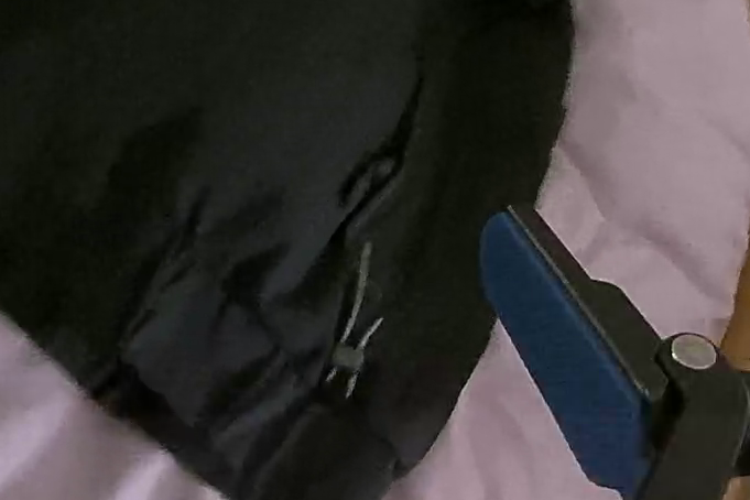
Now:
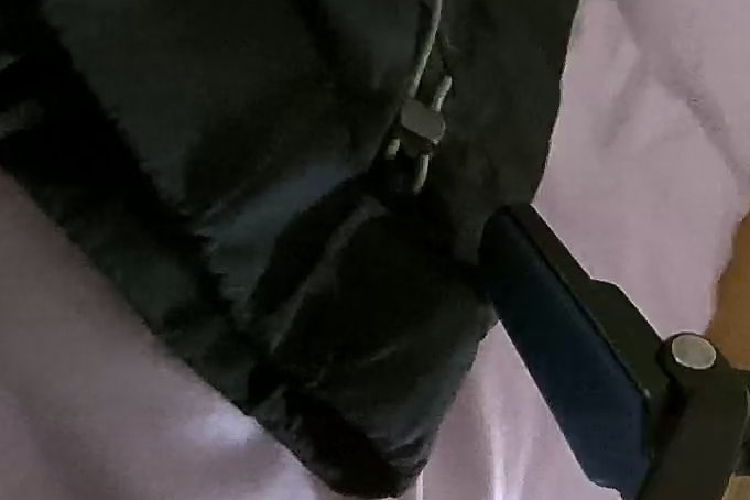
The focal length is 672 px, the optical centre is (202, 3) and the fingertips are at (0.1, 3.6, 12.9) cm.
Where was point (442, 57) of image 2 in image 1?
[372, 309]
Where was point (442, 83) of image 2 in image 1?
[369, 327]
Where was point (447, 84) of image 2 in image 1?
[375, 325]
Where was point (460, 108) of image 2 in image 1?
[383, 343]
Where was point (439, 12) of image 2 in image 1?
[365, 281]
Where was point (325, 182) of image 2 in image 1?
[283, 400]
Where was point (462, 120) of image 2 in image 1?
[383, 351]
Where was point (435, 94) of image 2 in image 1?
[362, 337]
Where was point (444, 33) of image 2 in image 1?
[376, 291]
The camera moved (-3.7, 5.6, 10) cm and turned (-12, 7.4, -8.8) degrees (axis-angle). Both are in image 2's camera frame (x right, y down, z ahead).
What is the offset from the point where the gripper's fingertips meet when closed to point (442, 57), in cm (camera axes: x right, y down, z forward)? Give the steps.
Same point in image 1: (372, 309)
Lens distortion: large, but it mostly cancels out here
Corrected for the turn = (372, 309) rotated by (12, -7.4, 8.8) degrees = (240, 162)
Disparity in x = 240 - 442 = -202 px
Pixels from centre = 240 - 202 = 38 px
Depth = (focal length * move right - pixels from centre * move ahead) / disparity = (672 * (-3.7) - 38 * 10) / (-202) = (-2486.4 - 380) / (-202) = -2866.4 / (-202) = 14.2 cm
Right of the camera: about 5.3 cm
Down from the camera: about 1.2 cm
From the fingertips = (right, down, depth) - fingertips = (5.3, 1.2, 14.2) - (0.1, 3.6, 12.9) = (5.2, -2.4, 1.3) cm
If I closed now, would that point be between the fingertips? no
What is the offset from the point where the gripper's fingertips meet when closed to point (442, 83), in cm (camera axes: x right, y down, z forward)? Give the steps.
Same point in image 1: (369, 327)
Lens distortion: large, but it mostly cancels out here
Corrected for the turn = (369, 327) rotated by (12, -7.4, 8.8) degrees = (234, 176)
Disparity in x = 234 - 442 = -208 px
Pixels from centre = 234 - 202 = 32 px
Depth = (focal length * move right - pixels from centre * move ahead) / disparity = (672 * (-3.7) - 32 * 10) / (-208) = (-2486.4 - 320) / (-208) = -2806.4 / (-208) = 13.5 cm
Right of the camera: about 5.1 cm
Down from the camera: about 1.7 cm
From the fingertips = (right, down, depth) - fingertips = (5.1, 1.7, 13.5) - (0.1, 3.6, 12.9) = (5.0, -1.9, 0.6) cm
If I closed now, would that point be between the fingertips? maybe
